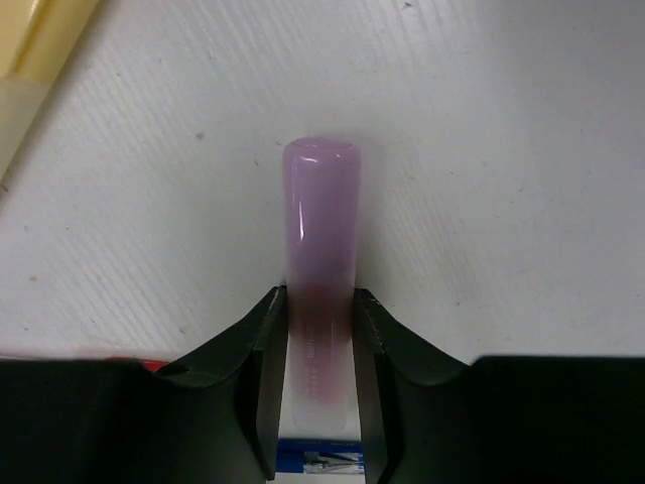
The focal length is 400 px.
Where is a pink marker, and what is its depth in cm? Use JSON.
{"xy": [320, 165], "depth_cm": 11.7}
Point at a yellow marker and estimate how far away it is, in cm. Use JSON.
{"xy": [41, 30], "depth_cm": 10.5}
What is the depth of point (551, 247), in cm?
14.1
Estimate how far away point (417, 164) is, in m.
0.131
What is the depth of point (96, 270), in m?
0.148
